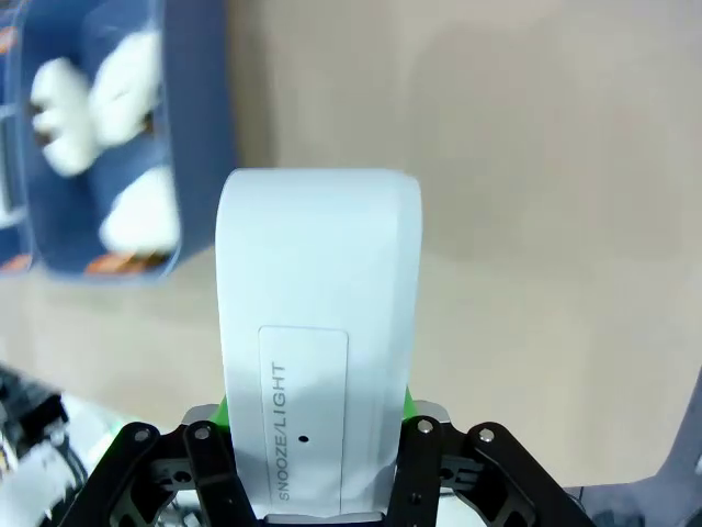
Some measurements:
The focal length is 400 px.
Along the viewing direction, how far away is the spot at pixel (79,62) (cm)? Just the number.
30.9
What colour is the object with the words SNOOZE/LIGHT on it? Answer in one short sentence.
It is white.
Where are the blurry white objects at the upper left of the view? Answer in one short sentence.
They are in the blue container.
Between the digital clock at (319,309) and the spot at pixel (431,166), which is further from where the shot was taken?
spot at pixel (431,166)
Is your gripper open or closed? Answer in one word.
Open
